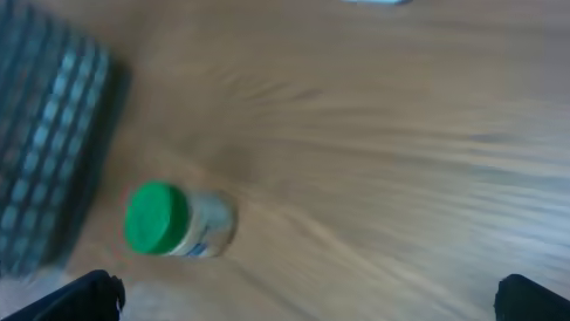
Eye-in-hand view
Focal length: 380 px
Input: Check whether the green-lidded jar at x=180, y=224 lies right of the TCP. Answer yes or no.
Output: No
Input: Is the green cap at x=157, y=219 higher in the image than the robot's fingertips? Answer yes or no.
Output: Yes
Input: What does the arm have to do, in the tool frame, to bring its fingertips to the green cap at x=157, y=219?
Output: Left: 14.2 cm, down: 12.2 cm, forward: 20.8 cm
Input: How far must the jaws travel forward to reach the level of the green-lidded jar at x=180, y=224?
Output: 20.9 cm
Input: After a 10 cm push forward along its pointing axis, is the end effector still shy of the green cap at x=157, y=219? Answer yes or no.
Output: Yes
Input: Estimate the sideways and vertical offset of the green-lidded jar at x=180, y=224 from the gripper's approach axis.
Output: Left: 12.2 cm, down: 12.7 cm
